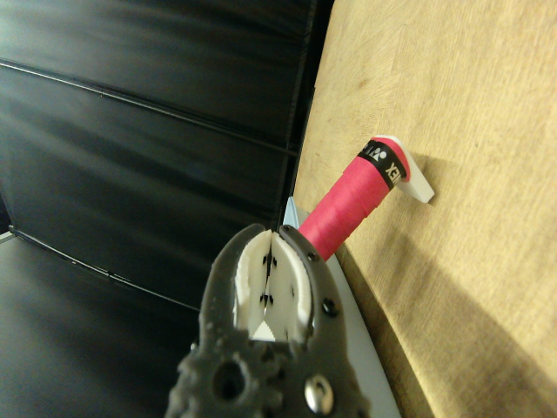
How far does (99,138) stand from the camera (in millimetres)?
701

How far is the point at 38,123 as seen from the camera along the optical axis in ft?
2.356

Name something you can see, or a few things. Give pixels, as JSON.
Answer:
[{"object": "pink handle", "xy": [349, 200]}]

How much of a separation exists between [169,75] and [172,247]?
473 mm

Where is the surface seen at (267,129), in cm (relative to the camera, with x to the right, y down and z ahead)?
(1.1, -15.0, 69.9)

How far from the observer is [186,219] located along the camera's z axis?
69.6cm

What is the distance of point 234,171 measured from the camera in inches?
27.21

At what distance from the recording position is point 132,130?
0.694 m

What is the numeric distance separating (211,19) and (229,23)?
0.051 meters

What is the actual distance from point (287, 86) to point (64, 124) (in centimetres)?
62.5

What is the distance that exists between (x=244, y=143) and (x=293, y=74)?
23.2 centimetres

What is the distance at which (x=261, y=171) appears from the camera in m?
0.691

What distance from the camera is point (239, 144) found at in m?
0.694

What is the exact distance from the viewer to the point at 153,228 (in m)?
0.713

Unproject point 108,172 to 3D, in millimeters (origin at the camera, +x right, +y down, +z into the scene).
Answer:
(-426, -31, 705)
